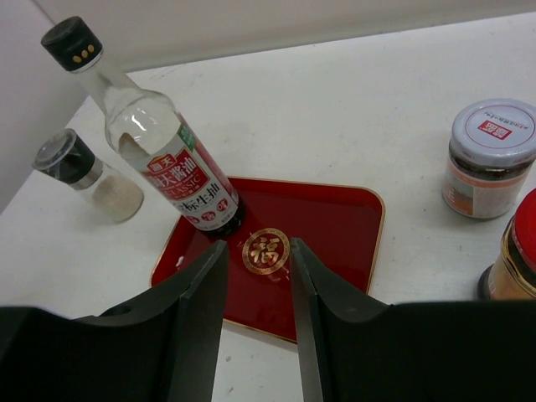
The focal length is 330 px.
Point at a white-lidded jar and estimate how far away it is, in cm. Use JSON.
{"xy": [492, 146], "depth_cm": 24.1}
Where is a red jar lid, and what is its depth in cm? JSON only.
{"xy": [523, 234], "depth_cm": 16.5}
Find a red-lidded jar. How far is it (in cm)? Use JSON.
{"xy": [508, 280], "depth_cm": 19.4}
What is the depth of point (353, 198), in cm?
35.5
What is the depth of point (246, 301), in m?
0.339
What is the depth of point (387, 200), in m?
0.350
